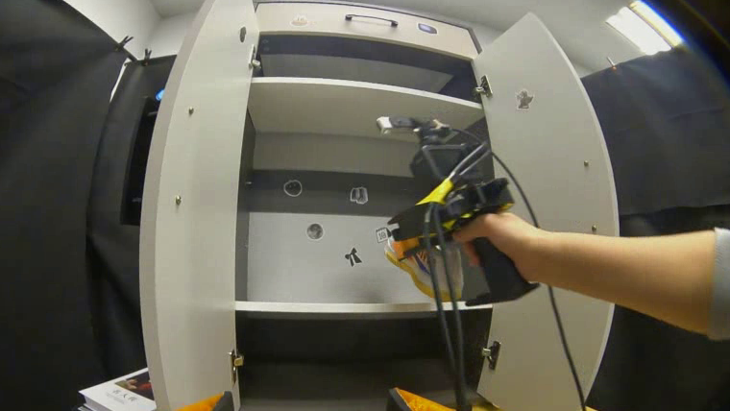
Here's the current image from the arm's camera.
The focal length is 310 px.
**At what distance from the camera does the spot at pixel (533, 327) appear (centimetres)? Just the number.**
38.5

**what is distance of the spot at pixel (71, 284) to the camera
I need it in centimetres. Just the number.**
54.5

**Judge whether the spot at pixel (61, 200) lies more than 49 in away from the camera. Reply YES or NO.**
NO

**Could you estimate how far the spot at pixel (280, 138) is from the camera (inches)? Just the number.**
30.2

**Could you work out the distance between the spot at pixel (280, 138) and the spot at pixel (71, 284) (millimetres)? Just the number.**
774

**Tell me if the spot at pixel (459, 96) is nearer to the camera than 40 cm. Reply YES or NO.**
NO

